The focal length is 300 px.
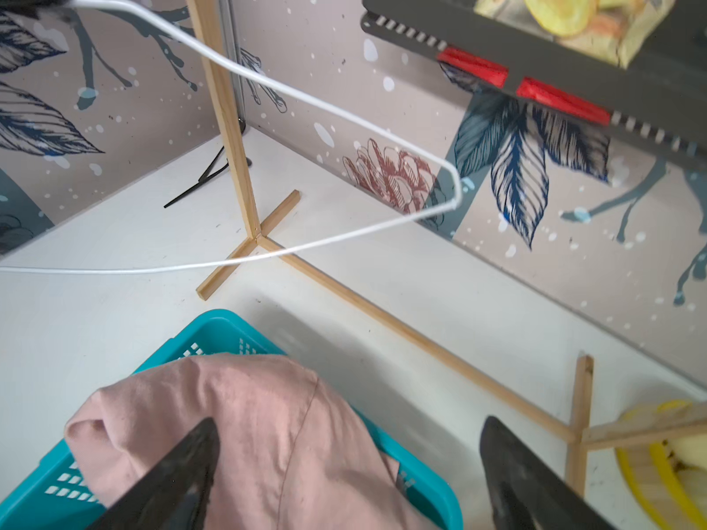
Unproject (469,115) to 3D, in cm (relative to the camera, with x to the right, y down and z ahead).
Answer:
(20.2, -24.4, 52.0)

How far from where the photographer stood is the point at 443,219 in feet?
2.165

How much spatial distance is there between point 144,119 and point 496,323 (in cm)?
79.7

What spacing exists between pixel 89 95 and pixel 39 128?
0.309 ft

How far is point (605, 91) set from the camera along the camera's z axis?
27.4 cm

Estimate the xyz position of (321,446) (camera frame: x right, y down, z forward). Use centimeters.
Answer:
(-2.7, 14.1, 24.9)

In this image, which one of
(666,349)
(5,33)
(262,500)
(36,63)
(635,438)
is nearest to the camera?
(262,500)

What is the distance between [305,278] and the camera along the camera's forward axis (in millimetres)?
533

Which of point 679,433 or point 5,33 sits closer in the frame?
point 679,433

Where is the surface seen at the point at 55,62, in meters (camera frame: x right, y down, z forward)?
(-0.475, -0.300, 0.458)

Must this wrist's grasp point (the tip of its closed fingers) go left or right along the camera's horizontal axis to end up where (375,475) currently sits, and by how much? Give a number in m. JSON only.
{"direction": "right", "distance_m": 0.022}

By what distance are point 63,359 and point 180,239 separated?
230 mm

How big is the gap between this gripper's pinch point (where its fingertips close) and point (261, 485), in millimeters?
170

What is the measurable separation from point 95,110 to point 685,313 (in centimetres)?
109.8

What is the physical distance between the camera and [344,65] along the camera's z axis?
57.9 centimetres

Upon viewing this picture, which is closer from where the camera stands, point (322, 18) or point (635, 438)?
point (635, 438)

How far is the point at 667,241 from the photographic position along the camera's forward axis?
0.480 meters

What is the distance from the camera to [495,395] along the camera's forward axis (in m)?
0.468

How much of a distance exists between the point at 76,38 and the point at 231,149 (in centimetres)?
35.3

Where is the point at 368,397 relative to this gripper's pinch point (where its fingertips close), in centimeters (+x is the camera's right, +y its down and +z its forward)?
(2.4, 13.2, 34.5)

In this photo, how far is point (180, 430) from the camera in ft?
0.656

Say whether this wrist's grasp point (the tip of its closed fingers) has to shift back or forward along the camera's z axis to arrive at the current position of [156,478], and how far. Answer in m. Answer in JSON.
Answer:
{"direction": "back", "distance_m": 0.025}

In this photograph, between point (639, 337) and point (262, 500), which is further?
point (639, 337)

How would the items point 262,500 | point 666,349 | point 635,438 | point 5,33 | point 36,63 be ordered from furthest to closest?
1. point 666,349
2. point 36,63
3. point 5,33
4. point 635,438
5. point 262,500

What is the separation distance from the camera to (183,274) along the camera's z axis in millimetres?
501

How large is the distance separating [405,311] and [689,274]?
45.4 cm

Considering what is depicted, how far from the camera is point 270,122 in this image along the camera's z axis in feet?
2.504
